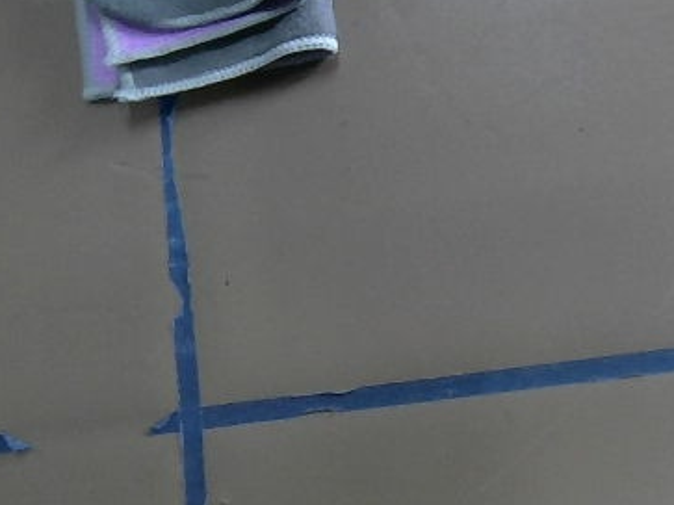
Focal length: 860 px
Compared with the point at column 669, row 396, is the point at column 30, row 56 closer to the camera? Answer: No.
Find the real distance, not the image one, between the point at column 156, row 99 and the point at column 472, row 10. Reply in plain English. Answer: The 3D distance between the point at column 156, row 99 and the point at column 472, row 10 comes to 14.9 centimetres.
How much distance separates the camera from the point at column 156, row 99? Reply in plain English. Answer: The point at column 156, row 99 appears at a camera distance of 40.9 centimetres.
The point at column 472, row 10 is how far from the camera? Reply in plain English. Answer: The depth at the point at column 472, row 10 is 38.4 centimetres.
At what distance from the camera does the point at column 455, row 132 appear? Reply in plain English. Answer: The z-distance from the camera to the point at column 455, row 132 is 37.7 centimetres.
